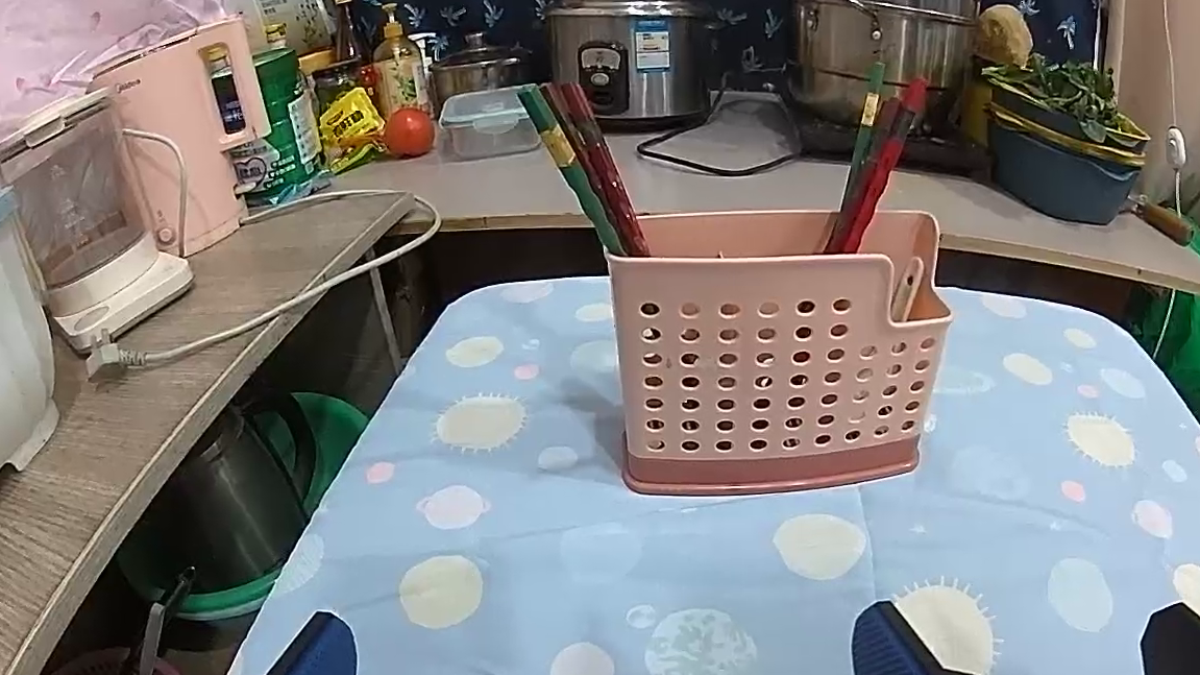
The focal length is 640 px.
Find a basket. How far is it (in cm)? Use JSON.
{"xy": [767, 368], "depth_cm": 31.9}
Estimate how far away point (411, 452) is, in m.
0.421
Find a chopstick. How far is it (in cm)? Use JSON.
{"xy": [554, 138], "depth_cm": 24.3}
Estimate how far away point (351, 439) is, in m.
0.720
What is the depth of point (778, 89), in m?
1.061
